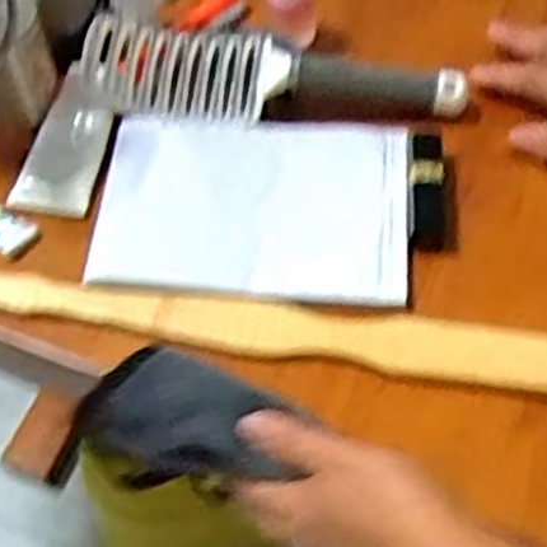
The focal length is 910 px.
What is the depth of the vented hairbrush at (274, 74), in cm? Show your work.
Edge pixels: (79, 57), (466, 109)
Actual span across the line of sight ≈ 26.1 cm
Span in the image = √((466 − 79)² + (109 − 57)²) = 390 px
Depth = focal length × actual span / span in the image = 910 × 26.1 / 390 = 60.9 cm
